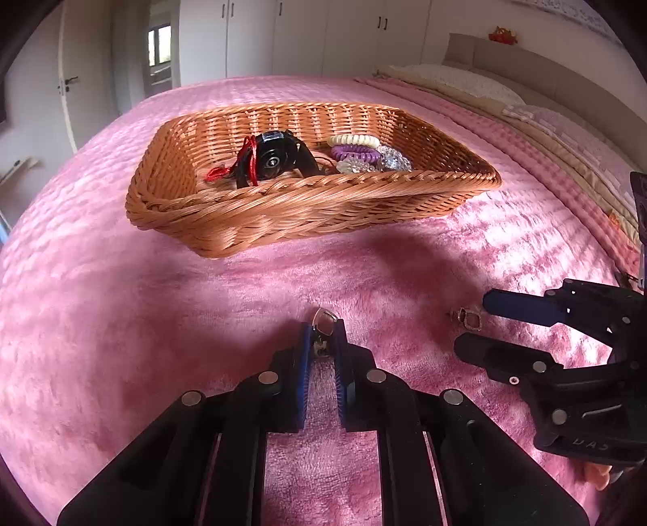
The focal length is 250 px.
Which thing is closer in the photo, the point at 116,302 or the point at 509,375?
the point at 509,375

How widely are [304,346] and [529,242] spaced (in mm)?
275

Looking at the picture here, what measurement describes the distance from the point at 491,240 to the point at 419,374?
16.9 centimetres

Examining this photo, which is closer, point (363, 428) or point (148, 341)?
point (363, 428)

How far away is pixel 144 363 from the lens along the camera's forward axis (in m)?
0.097

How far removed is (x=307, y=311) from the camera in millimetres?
134

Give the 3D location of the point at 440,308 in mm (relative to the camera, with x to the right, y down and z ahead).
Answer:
(73, 26, 142)

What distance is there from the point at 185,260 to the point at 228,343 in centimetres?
6.9

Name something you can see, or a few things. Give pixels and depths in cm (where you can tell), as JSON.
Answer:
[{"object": "basket", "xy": [283, 198], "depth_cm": 10.6}, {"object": "earring", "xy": [324, 321], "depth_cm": 12.9}, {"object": "black watch", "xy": [275, 160], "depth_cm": 17.3}, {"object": "red cord", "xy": [253, 162]}]

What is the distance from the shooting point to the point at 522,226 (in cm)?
23.4

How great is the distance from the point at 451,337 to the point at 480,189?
0.117 meters

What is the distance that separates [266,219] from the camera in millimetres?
130

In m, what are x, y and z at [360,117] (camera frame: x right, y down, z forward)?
(0.046, -0.187, 0.267)

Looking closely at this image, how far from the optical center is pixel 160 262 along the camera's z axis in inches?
5.59

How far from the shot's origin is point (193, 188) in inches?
7.18

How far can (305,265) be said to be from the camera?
0.156 metres

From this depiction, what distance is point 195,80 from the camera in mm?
1263

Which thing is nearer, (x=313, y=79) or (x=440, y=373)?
(x=440, y=373)
